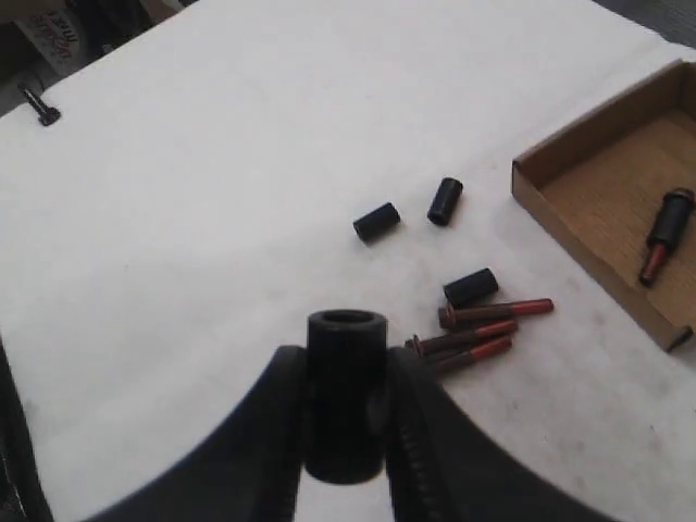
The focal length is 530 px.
- Could you tell me how far apart the spot at pixel column 422, row 77 and the spot at pixel column 284, row 72 really are?
- Around 14.1cm.
- How far away from the viewer does the spot at pixel column 284, row 72 sit?
- Estimated at 53.5cm.
- What depth would a depth sensor at the camera report for the spot at pixel column 632, row 307?
- Approximately 32.9cm.
- Please tell me the depth of the spot at pixel column 77, row 377 as seen from the camera.
- Roughly 40.4cm from the viewpoint.
- What distance separates the spot at pixel column 417, row 347 from the camera?
- About 34.3cm from the camera.
- How far does the spot at pixel column 417, row 347 sit from the spot at pixel column 318, row 16?
- approx 38.8cm
